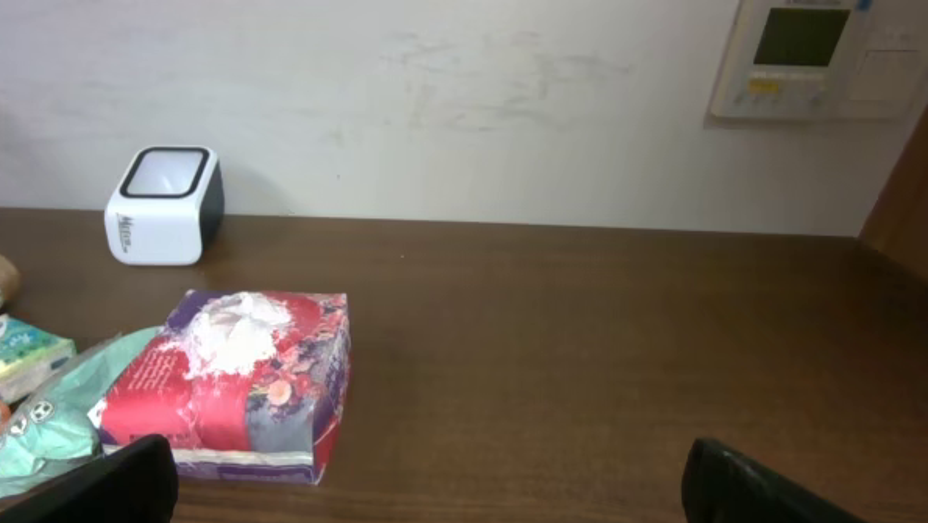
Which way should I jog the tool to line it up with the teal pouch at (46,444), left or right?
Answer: Hmm, left.
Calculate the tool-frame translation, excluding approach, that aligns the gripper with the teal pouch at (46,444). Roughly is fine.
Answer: Move 20 cm left and 12 cm down.
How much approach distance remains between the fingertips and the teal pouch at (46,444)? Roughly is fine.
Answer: 13 cm or so.
